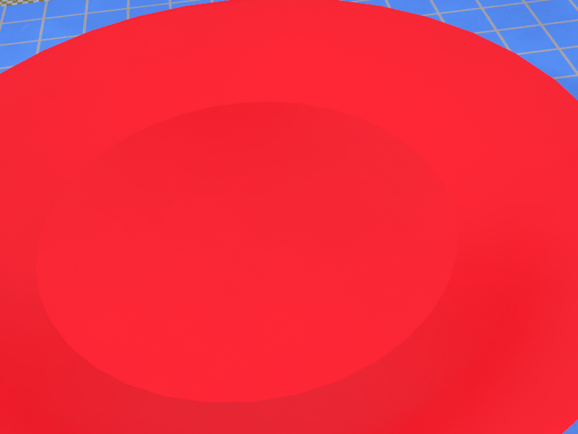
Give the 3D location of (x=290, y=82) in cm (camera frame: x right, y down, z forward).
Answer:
(0.0, -5.1, 29.3)

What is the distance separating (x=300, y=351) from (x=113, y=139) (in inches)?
4.55

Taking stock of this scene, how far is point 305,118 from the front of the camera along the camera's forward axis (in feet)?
0.923

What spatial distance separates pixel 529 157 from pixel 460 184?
0.023 m

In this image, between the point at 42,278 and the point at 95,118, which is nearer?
the point at 42,278

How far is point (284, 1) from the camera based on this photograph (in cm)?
31.1

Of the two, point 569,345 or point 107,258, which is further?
point 107,258

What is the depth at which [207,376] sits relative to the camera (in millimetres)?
203

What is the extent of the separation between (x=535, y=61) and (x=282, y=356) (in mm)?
171

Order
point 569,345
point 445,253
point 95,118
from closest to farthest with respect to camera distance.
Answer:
1. point 569,345
2. point 445,253
3. point 95,118

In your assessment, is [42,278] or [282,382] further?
[42,278]

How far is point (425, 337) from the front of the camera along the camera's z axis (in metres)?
0.206

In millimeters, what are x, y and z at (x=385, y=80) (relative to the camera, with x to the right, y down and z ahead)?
(35, -50, 285)

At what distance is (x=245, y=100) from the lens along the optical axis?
11.46 inches

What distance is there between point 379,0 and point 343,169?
12.2 centimetres

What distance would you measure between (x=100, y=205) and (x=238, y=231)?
4.8cm

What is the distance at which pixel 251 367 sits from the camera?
8.04 inches

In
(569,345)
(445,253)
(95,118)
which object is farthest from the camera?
(95,118)

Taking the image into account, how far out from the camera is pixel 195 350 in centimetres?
20.9

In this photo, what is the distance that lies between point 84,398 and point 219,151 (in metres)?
0.105

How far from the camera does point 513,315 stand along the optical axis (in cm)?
20.2

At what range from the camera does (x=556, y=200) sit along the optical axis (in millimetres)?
228

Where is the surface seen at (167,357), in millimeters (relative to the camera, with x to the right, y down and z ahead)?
(-32, 37, 208)
